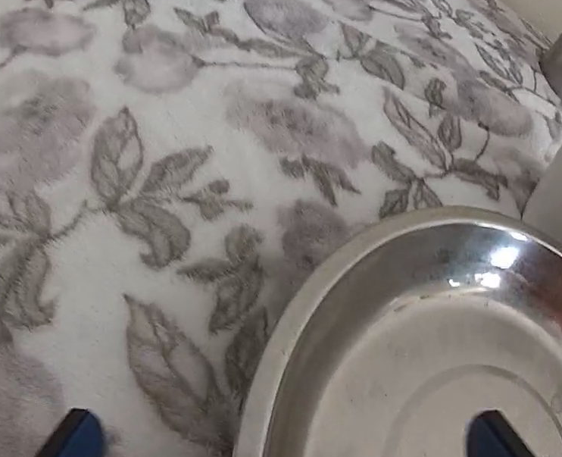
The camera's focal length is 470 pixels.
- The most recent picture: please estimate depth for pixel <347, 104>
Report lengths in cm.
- Around 26.0 centimetres.
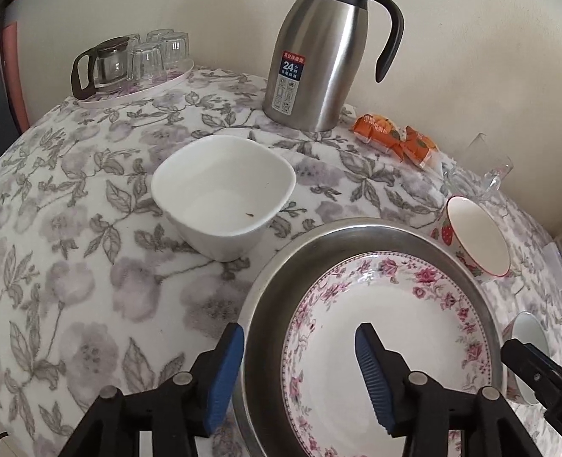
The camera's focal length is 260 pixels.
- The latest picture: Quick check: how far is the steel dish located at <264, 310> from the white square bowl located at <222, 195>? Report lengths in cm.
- Estimated: 15.7 centimetres.
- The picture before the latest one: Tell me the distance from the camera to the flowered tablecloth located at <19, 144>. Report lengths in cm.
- Estimated at 18.2 centimetres.
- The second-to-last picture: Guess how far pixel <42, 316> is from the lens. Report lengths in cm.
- It's 14.6 centimetres away.
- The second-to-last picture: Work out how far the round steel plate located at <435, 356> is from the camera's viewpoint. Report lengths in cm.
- It's roughly 18.5 centimetres from the lens.
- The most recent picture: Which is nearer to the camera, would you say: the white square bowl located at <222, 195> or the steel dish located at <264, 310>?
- The nearer one is the steel dish.
